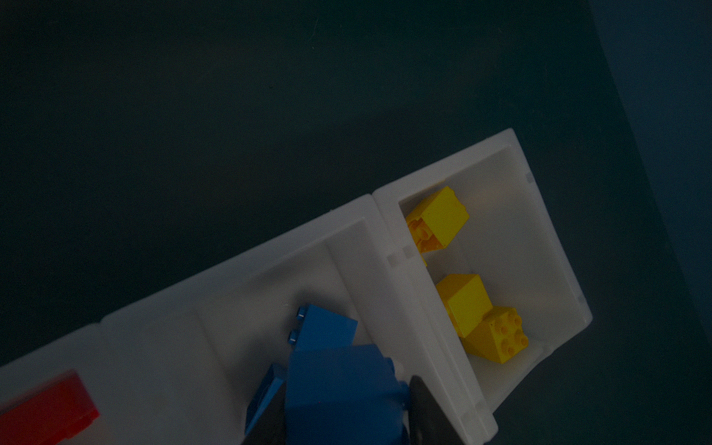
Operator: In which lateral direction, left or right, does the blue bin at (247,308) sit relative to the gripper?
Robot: left
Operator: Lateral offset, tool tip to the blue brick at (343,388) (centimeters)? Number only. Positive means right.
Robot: -0.2
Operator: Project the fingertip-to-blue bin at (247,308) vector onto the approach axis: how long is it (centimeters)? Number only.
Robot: 7.3
